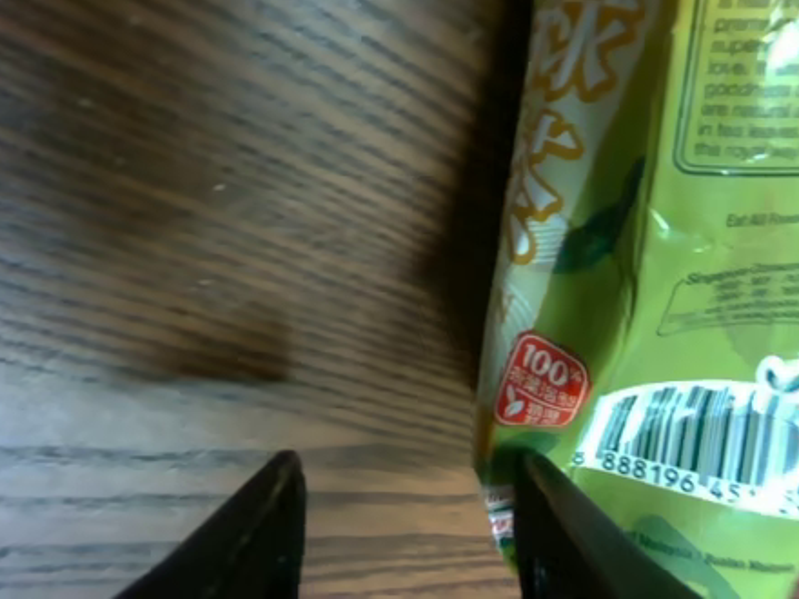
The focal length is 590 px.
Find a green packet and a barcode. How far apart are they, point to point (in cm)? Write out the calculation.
Green packet: at (758, 102), depth ≈ 8.3 cm
Barcode: at (752, 447), depth ≈ 10.1 cm
Gap in the image plane ≈ 5.5 cm
Depth gap = 10.1 − 8.3 = 1.8 cm
Distance = √(gap in the image plane² + depth gap²) = √(5.5² + 1.8²) = 5.8 cm
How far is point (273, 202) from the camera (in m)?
0.10
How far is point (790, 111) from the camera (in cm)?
8.5
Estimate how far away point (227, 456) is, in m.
0.12
